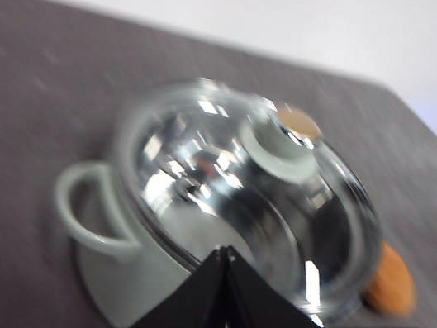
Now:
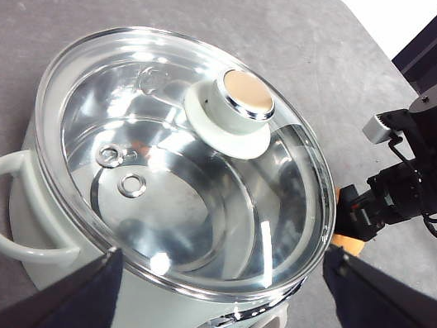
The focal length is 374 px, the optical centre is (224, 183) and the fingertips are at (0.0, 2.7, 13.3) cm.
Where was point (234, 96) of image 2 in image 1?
[287, 125]
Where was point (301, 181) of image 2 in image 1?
[342, 206]
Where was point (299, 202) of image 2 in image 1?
[340, 229]
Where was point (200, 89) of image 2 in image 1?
[255, 126]
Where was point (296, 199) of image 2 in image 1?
[336, 227]
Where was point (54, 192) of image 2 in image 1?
[124, 195]
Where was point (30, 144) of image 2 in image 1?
[107, 160]
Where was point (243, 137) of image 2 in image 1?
[290, 162]
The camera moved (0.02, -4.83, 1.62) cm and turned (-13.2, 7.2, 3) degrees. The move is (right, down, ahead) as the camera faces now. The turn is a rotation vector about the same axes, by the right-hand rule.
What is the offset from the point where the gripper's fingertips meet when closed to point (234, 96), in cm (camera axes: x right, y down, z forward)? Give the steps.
Same point in image 1: (287, 125)
Lens distortion: small
Corrected for the turn = (287, 125) rotated by (13.2, -7.2, -3) degrees = (236, 31)
Shift in y = 31 - 96 = -65 px
Pixels from centre = 31 - 183 = -152 px
Depth = (focal length * move down - pixels from centre * move ahead) / shift = (374 * (-4.83) - (-152) * 1.62) / (-65) = (-1806.42 - (-246.24)) / (-65) = -1560.18 / (-65) = 24.0 cm
Right of the camera = (x - centre x) * depth / focal length = (234 - 224) * 24.0 / 374 = 0.6 cm
Down from the camera = (y - centre y) * depth / focal length = (96 - 183) * 24.0 / 374 = -5.6 cm
From the fingertips = (right, down, depth) - fingertips = (0.6, -5.6, 24.0) - (0.0, 2.7, 13.3) = (0.6, -8.3, 10.7) cm
Between the fingers? no
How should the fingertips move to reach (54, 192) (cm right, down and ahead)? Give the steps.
Same point in image 1: (124, 195)
Lens distortion: small
Corrected for the turn = (124, 195) rotated by (13.2, -7.2, -3) degrees = (68, 113)
Shift in y = 113 - 192 = -79 px
Pixels from centre = 113 - 183 = -70 px
Depth = (focal length * move down - pixels from centre * move ahead) / shift = (374 * (-4.83) - (-70) * 1.62) / (-79) = (-1806.42 - (-113.4)) / (-79) = -1693.02 / (-79) = 21.4 cm
Right of the camera = (x - centre x) * depth / focal length = (54 - 224) * 21.4 / 374 = -9.7 cm
Down from the camera = (y - centre y) * depth / focal length = (192 - 183) * 21.4 / 374 = 0.5 cm
From the fingertips = (right, down, depth) - fingertips = (-9.7, 0.5, 21.4) - (0.0, 2.7, 13.3) = (-9.7, -2.2, 8.1) cm
Between the fingers? no
